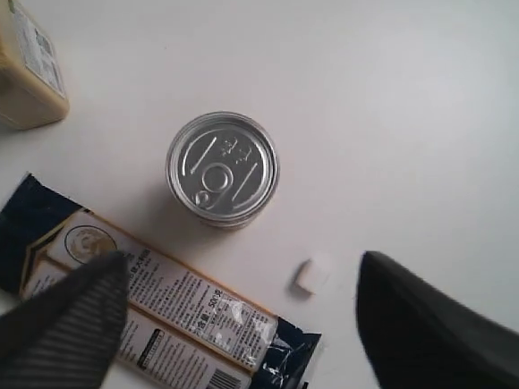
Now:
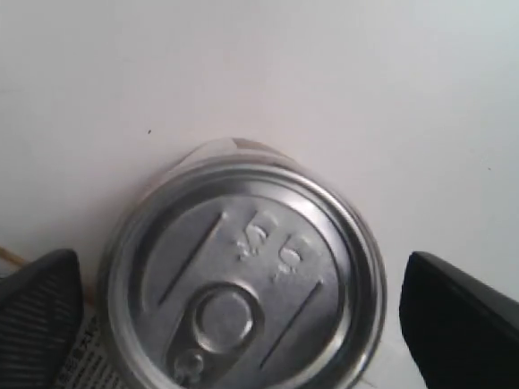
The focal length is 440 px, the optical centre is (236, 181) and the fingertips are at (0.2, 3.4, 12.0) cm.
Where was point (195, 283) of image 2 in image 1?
[204, 164]
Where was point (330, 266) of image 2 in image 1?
[259, 158]
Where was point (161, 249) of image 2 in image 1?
[191, 150]
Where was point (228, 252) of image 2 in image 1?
[218, 152]
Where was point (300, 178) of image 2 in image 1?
[247, 122]
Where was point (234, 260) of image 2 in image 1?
[220, 155]
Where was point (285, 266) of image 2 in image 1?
[241, 158]
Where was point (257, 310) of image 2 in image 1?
[229, 175]
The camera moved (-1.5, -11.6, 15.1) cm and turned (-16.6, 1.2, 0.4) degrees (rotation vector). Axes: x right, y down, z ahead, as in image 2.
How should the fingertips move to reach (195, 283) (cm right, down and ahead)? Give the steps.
Same point in image 1: (204, 164)
Lens distortion: small
Without the rotation = (204, 164) rotated by (16.6, -1.2, -0.4) degrees = (192, 31)
Disparity in y = 31 − 283 = -252 px
Pixels from centre = 31 − 181 = -150 px
Depth = (focal length × move down − pixels from centre × move ahead) ÷ disparity = (440 × (-11.6) − (-150) × 15.1) ÷ (-252) = (-5104 − (-2265)) ÷ (-252) = -2839 ÷ (-252) = 11.3 cm
Right of the camera = (x − centre x) × depth ÷ focal length = (195 − 236) × 11.3 ÷ 440 = -1.1 cm
Down from the camera = (y − centre y) × depth ÷ focal length = (283 − 181) × 11.3 ÷ 440 = 2.6 cm
From the fingertips = (right, down, depth) − fingertips = (-1.1, 2.6, 11.3) − (0.2, 3.4, 12.0) = (-1.3, -0.8, -0.7) cm
Between the fingers? yes
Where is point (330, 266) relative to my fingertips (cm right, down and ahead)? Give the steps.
Same point in image 1: (259, 158)
Lens distortion: small
Without the rotation = (259, 158) rotated by (16.6, -1.2, -0.4) degrees = (250, 24)
Disparity in y = 24 − 266 = -242 px
Pixels from centre = 24 − 181 = -157 px
Depth = (focal length × move down − pixels from centre × move ahead) ÷ disparity = (440 × (-11.6) − (-157) × 15.1) ÷ (-242) = (-5104 − (-2370.7)) ÷ (-242) = -2733.3 ÷ (-242) = 11.3 cm
Right of the camera = (x − centre x) × depth ÷ focal length = (330 − 236) × 11.3 ÷ 440 = 2.4 cm
Down from the camera = (y − centre y) × depth ÷ focal length = (266 − 181) × 11.3 ÷ 440 = 2.2 cm
From the fingertips = (right, down, depth) − fingertips = (2.4, 2.2, 11.3) − (0.2, 3.4, 12.0) = (2.2, -1.2, -0.7) cm
Between the fingers? maybe
